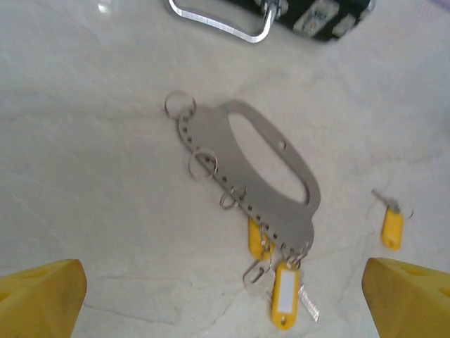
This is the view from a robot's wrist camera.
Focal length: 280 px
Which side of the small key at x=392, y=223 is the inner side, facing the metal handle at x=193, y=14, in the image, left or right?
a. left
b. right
a.

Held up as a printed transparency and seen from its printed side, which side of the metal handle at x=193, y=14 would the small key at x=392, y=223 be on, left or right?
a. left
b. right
b.

